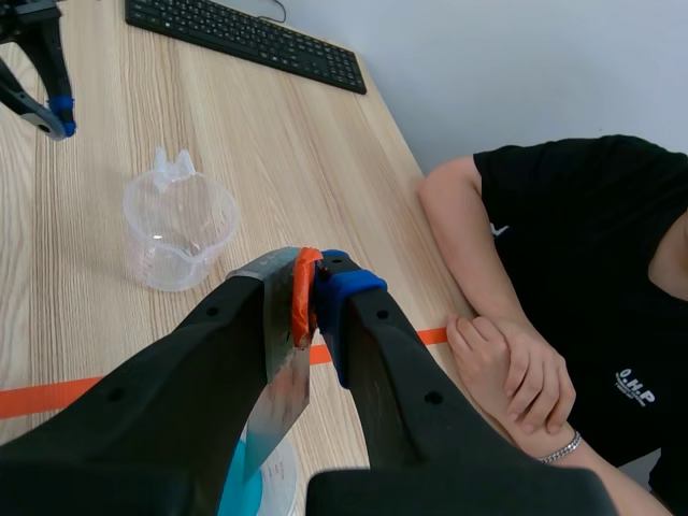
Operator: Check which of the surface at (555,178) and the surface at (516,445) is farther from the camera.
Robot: surface at (555,178)
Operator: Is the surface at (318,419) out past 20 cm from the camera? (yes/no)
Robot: Yes
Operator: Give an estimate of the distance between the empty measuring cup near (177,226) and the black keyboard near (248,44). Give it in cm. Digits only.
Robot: 40.1
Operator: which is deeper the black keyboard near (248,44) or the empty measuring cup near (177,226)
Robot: black keyboard
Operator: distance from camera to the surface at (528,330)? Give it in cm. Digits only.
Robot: 51.2
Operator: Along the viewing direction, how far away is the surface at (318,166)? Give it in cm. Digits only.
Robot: 62.1
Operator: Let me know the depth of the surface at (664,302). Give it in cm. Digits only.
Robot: 51.5
